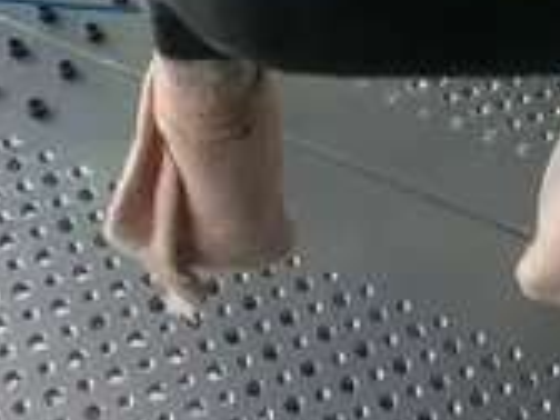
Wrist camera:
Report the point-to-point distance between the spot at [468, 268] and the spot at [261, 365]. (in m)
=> roughly 0.120 m
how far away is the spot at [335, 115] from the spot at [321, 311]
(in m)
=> roughly 0.122 m
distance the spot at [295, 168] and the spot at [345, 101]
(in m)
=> roughly 0.055 m
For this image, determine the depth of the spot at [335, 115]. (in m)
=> roughly 0.564 m
